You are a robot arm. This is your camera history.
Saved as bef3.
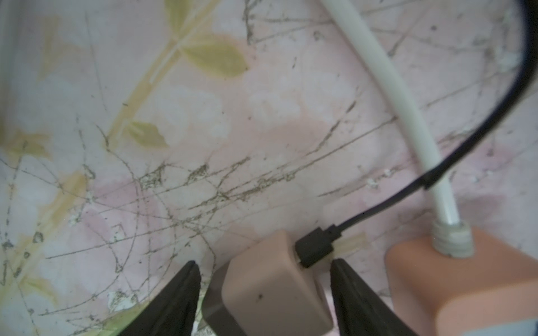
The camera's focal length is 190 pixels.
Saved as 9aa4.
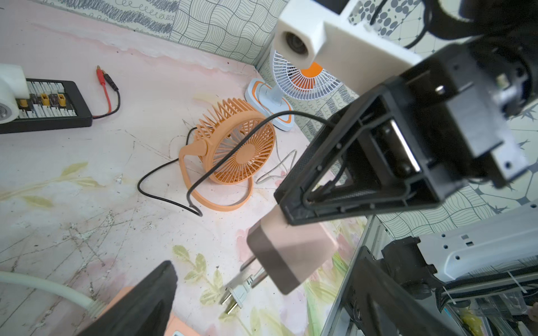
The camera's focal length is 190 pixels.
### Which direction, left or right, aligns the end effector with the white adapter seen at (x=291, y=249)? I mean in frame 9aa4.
right

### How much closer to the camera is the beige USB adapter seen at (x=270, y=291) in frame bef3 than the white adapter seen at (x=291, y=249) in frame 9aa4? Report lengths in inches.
1.7 inches

